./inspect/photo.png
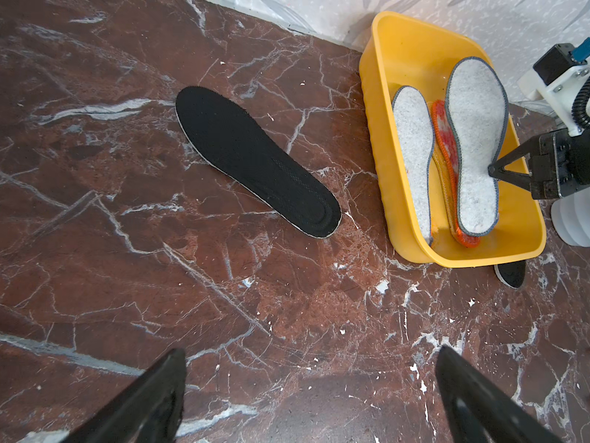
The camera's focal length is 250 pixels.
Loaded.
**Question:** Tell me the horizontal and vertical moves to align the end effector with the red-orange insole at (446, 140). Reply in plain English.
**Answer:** The move is 0.217 meters to the right and 0.014 meters up.

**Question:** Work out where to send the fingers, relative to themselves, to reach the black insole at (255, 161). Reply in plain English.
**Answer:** Roughly 0.069 meters to the left, 0.012 meters up and 0.235 meters forward.

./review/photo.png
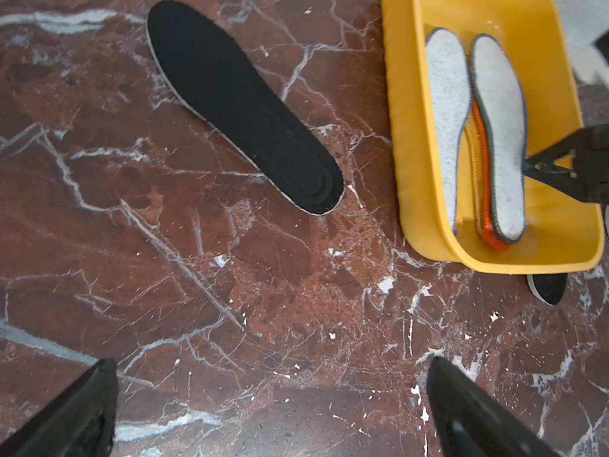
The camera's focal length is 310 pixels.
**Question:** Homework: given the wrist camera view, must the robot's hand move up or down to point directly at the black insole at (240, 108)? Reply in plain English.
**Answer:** Shift up.

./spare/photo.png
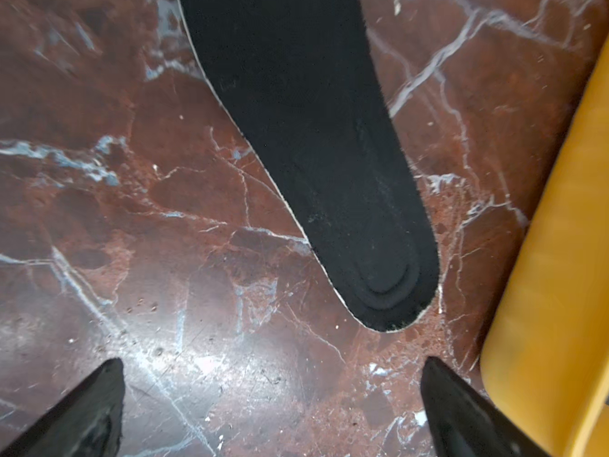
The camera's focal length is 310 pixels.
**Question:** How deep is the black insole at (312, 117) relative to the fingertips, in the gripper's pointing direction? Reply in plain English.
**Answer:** Approximately 0.084 meters.

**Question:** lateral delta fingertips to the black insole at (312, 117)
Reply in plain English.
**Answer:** 0.018 meters to the right or so.

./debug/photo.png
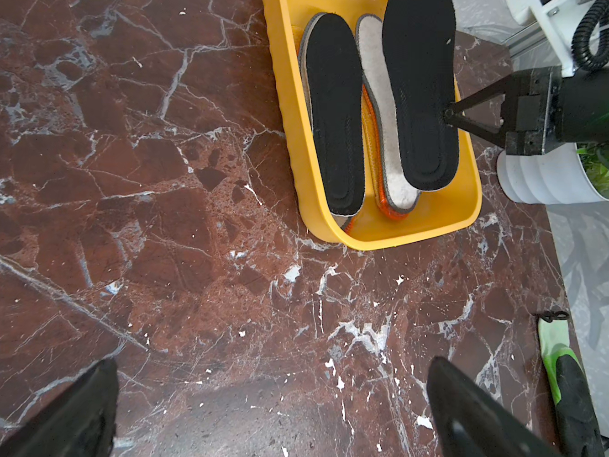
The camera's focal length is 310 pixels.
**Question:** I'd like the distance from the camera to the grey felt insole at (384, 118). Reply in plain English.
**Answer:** Maybe 0.395 meters.

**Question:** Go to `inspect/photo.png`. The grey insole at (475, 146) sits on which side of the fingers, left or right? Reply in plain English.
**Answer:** The answer is right.

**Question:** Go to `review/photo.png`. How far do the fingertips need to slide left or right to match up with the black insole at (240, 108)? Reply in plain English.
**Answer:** Around 0.032 meters to the left.

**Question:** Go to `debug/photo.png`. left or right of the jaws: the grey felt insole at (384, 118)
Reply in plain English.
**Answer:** From what I can see, right.

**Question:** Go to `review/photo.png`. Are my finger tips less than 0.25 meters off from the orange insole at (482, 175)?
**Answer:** no

